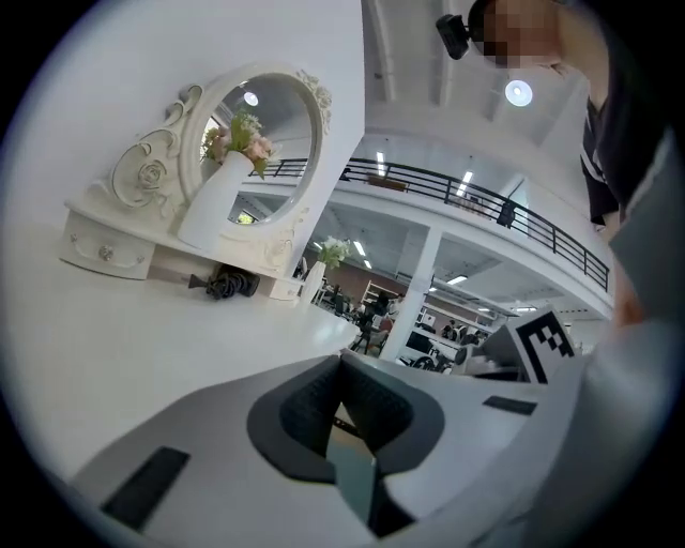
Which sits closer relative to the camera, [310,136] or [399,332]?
[310,136]

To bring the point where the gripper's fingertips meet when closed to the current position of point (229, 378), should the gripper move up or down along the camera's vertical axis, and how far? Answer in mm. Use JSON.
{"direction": "down", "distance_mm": 70}

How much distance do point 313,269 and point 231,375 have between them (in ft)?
2.046

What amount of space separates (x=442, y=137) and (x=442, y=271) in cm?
341.9

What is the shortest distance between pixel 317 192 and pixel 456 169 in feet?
15.963

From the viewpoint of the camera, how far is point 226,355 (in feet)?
0.572

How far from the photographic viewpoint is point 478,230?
2.107m

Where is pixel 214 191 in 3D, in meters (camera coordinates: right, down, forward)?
(-0.273, -0.173, 0.278)

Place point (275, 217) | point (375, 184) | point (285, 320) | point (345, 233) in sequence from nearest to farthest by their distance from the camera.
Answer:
point (285, 320), point (275, 217), point (375, 184), point (345, 233)

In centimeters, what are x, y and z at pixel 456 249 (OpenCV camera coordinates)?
(242.2, -42.0, 291.0)

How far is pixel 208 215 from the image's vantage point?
28.3 centimetres

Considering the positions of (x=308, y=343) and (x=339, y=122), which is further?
(x=339, y=122)

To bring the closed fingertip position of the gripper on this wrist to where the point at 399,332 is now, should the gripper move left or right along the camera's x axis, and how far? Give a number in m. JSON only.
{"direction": "right", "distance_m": 0.885}

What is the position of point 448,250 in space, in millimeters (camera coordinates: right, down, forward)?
(2357, -414, 3084)

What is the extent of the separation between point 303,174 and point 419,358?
8.258ft

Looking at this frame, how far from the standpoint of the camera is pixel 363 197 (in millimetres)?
2834

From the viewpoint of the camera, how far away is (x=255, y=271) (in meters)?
0.435

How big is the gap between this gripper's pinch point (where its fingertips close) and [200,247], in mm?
369

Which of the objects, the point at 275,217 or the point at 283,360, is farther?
the point at 275,217

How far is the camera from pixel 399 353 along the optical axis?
2228 mm

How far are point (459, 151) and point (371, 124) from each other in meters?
2.336

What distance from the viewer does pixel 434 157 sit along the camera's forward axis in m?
3.473

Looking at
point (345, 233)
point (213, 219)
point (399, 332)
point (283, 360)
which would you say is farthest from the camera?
point (345, 233)

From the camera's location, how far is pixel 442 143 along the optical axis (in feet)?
9.758

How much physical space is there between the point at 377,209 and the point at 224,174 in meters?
2.740

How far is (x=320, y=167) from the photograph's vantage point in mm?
674

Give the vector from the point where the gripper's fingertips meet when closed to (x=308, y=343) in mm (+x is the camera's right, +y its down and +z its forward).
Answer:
(-78, 111, 230)
